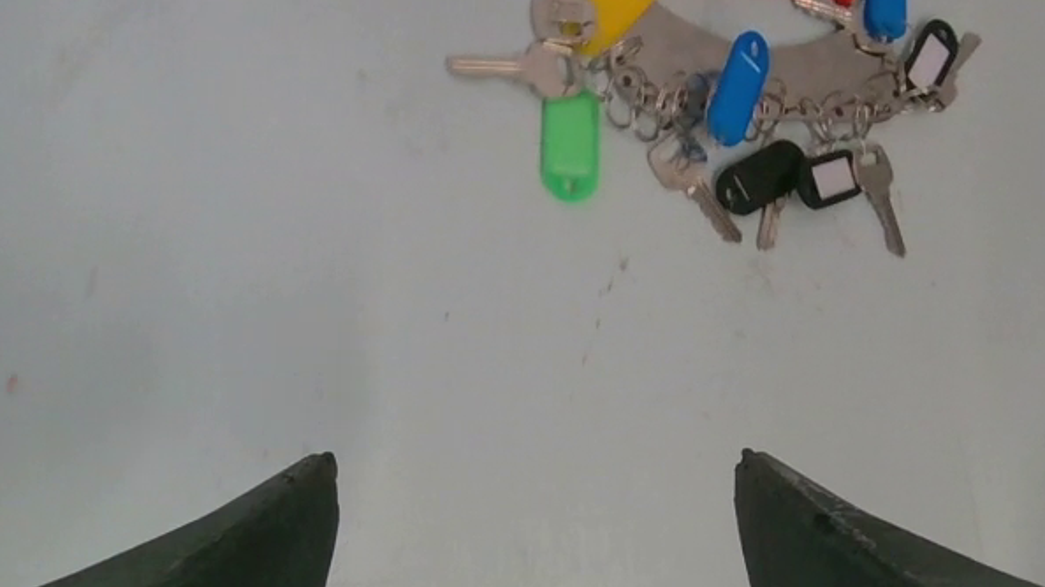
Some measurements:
1. Looking at the green tag, how wide is it? Tell me briefly.
Around 2.3 cm, I'd say.
2. How far is the green tag from where the picture was taken? Tell me briefly.
Maybe 29.7 cm.
3. Give me a length estimate for the green tag. Tell me briefly.
It measures roughly 4.1 cm.
